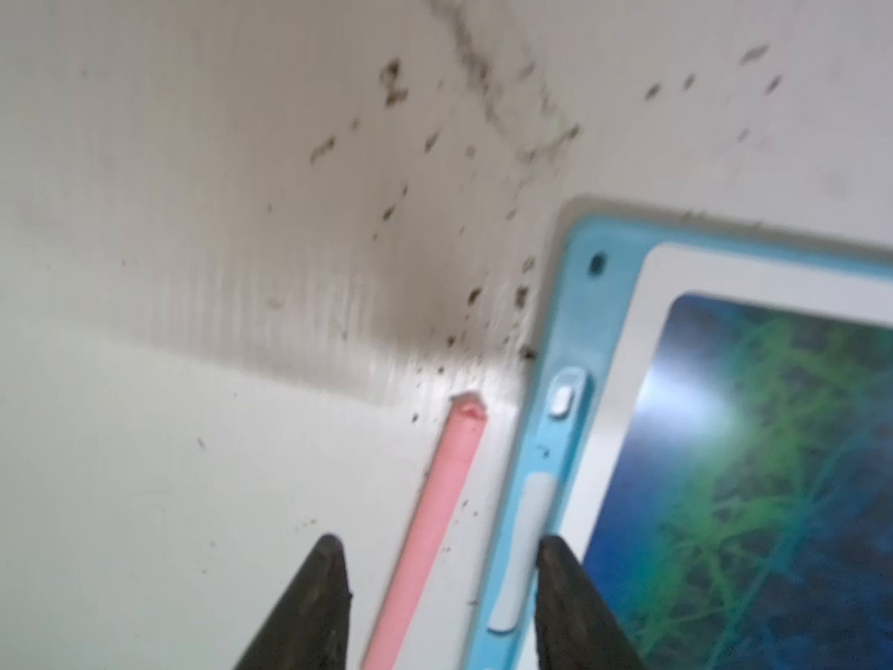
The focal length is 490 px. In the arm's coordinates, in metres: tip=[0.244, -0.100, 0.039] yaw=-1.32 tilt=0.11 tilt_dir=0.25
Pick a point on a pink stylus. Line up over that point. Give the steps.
Pink stylus: pixel (467, 418)
Spot straight below the gripper: (444, 456)
Error right in the image ≈ 0.006 m
Error up in the image ≈ 0.012 m
Image right, in the arm's axes = (cos(yaw), sin(yaw)) = (cos(-1.32), sin(-1.32)) = (0.248, -0.969)
Image up, in the arm's axes = (-sin(yaw), cos(yaw)) = (0.969, 0.248)
Move = error right · image right + error up · image up = 0.006 · (0.248, -0.969) + 0.012 · (0.969, 0.248) = (0.013, -0.003) m
Goal = tip + move = (0.244, -0.100) + (0.013, -0.003) = (0.257, -0.103) m
Length of the move = √(0.013² + (-0.003)²) = 0.013 m
Lined up to begin with (within 0.02 m)? 0.013 < 0.02, so yes
